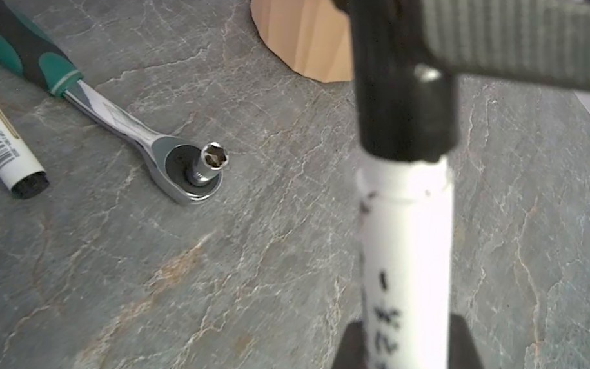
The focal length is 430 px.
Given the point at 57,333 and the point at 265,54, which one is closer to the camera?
the point at 57,333

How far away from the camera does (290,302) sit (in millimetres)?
270

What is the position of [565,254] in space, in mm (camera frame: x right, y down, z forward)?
(257, 65, 389)

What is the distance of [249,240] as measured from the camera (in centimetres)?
27.3

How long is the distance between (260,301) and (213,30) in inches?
6.72

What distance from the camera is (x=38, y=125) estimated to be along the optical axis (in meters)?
0.250

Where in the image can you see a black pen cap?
(399,91)

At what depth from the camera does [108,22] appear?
0.929 ft

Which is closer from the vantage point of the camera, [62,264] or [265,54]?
[62,264]

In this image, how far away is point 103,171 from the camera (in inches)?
10.02

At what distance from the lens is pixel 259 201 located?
0.928ft

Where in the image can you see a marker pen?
[404,286]

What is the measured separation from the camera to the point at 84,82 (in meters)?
0.255

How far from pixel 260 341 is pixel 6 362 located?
4.07 inches

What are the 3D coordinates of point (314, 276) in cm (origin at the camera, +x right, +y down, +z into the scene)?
(1.5, 5.0, 28.1)

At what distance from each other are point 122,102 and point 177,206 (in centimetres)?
6.4

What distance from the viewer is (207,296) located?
0.254 meters

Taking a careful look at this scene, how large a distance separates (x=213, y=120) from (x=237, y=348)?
122 mm

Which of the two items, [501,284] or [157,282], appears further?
[501,284]
